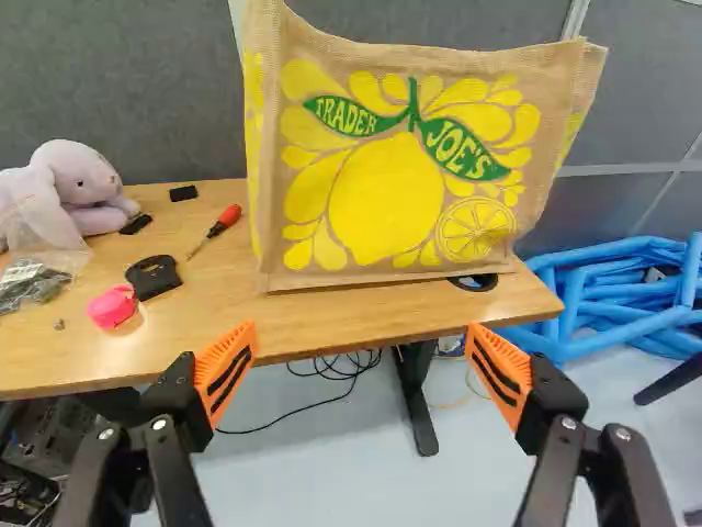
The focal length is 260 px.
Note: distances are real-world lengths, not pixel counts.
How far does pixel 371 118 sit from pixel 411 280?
25.1cm

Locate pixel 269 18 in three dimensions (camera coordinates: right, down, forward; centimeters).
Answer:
(-9.1, -24.8, 25.2)

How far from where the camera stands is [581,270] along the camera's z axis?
1.145 m

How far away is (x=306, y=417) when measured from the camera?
0.928 m

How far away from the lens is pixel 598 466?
0.335ft

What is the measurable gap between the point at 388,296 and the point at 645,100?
130.4 cm

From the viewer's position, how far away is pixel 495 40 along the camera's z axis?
0.734 m

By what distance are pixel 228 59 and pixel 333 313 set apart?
68.8 cm

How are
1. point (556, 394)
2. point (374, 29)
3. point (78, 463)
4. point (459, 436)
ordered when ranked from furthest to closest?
point (459, 436) > point (374, 29) > point (556, 394) > point (78, 463)

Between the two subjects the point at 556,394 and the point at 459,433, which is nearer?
the point at 556,394

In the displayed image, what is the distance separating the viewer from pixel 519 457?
0.819 meters

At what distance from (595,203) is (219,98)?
57.86 inches

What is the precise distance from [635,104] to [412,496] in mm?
1535

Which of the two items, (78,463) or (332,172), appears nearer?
(78,463)

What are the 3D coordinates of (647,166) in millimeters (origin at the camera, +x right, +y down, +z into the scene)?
(1206, -450, 1085)

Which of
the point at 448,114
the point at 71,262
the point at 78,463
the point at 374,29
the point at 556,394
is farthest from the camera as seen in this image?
the point at 374,29

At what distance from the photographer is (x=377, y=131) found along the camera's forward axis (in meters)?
0.375

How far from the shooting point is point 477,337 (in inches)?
6.48

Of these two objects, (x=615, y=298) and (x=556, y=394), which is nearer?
(x=556, y=394)

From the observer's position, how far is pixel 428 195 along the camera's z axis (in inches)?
15.86

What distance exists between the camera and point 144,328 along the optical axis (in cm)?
36.4

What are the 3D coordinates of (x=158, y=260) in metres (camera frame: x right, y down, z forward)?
(-0.363, -0.021, 0.463)

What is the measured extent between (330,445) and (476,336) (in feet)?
2.932
